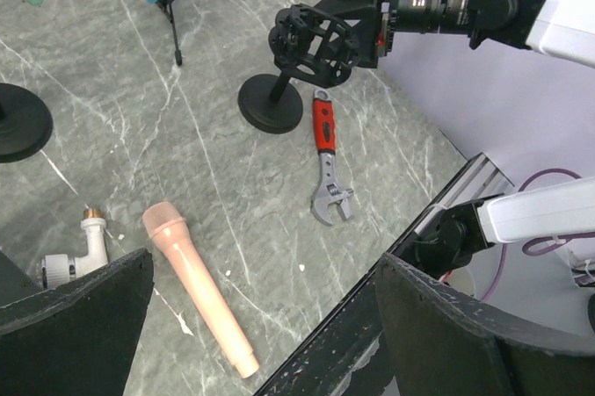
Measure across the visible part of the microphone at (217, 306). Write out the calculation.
Real size ≈ 23.1 cm
Edges: (153, 206), (257, 369)
Apparent size = √((257 - 153)² + (369 - 206)²) = 193 px
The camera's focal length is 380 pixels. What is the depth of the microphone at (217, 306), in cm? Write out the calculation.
Distance = focal length · real size / apparent size = 380 · 23.1 / 193 = 45.5 cm
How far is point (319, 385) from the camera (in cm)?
48.8
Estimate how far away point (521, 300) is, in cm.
65.1
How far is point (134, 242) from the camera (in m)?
0.477
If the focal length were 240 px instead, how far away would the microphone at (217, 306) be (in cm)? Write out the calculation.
Distance = focal length · real size / apparent size = 240 · 23.1 / 193 = 28.7 cm
